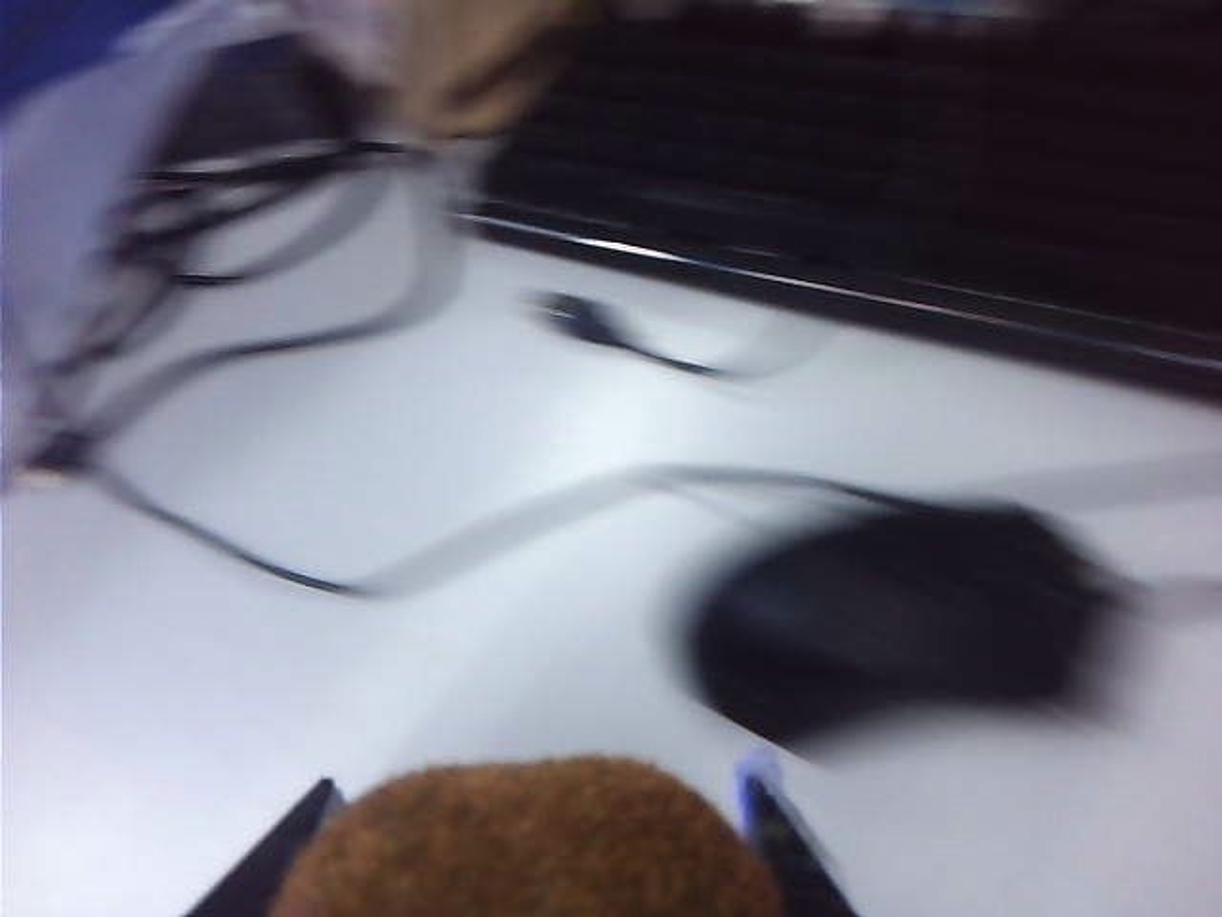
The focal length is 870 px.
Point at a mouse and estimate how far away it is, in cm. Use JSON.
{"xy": [881, 610], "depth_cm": 22.0}
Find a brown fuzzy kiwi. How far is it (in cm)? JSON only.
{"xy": [569, 835], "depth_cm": 7.3}
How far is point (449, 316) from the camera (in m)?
0.356
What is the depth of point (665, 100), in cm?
35.1
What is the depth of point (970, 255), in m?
0.285
